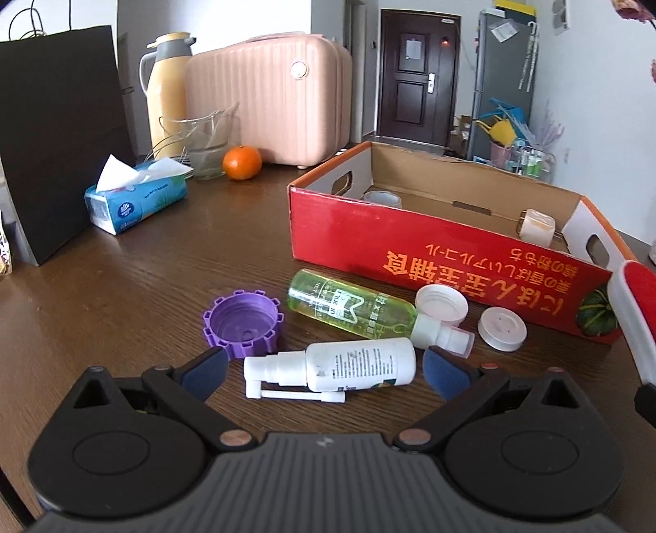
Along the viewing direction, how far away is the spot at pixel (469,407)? approximately 69 millimetres
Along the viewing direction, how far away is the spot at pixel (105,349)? approximately 188 millimetres
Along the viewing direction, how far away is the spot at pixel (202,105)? approximately 484 millimetres
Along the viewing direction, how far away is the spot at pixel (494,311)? approximately 214 millimetres
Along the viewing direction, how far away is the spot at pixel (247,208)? approximately 384 millimetres
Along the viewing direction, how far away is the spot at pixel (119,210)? approximately 320 millimetres
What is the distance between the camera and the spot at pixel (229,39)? approximately 2290 millimetres
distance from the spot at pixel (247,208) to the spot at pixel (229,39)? approximately 3072 millimetres
